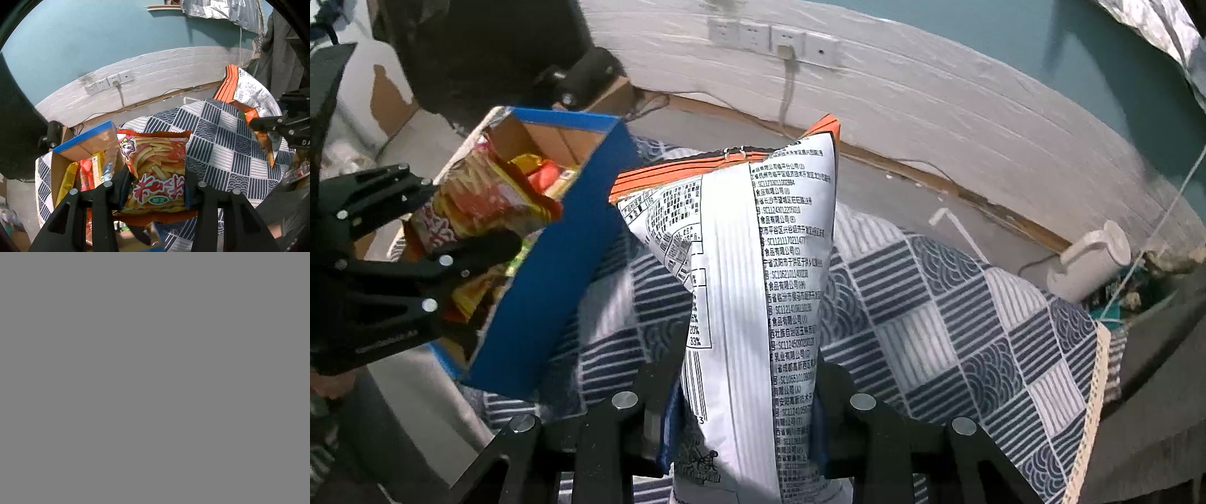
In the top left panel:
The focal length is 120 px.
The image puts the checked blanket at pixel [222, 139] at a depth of 0.339 m.
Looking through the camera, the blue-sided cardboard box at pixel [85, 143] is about 0.299 m away.
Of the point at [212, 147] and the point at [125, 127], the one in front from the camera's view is the point at [212, 147].
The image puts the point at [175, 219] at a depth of 0.076 m.
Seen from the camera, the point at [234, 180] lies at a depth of 0.258 m.
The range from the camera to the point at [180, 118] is 0.374 m.
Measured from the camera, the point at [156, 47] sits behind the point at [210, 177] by 0.337 m.
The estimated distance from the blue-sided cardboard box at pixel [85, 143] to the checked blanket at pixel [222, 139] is 0.421 m.
